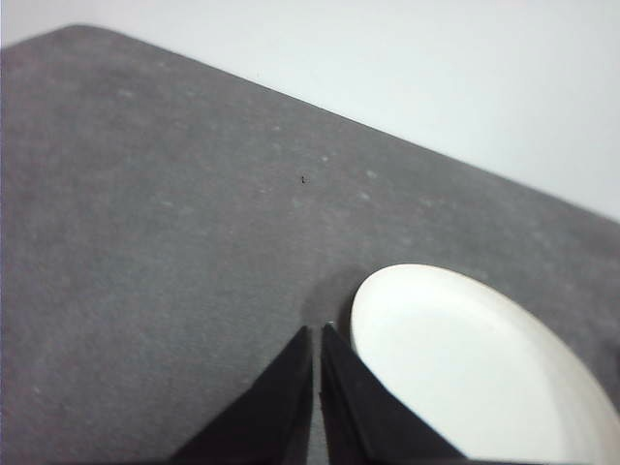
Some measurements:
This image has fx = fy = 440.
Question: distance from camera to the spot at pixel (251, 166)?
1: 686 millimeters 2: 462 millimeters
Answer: 2

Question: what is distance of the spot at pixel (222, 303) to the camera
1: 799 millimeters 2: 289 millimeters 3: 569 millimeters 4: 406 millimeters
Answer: 2

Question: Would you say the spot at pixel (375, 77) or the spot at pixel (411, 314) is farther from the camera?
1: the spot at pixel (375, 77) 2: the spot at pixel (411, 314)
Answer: 1

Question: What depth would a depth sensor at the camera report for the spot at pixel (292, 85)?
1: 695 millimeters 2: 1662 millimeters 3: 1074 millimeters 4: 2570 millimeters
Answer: 1

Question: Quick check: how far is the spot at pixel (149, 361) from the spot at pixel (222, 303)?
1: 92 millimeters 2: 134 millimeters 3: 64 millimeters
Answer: 3

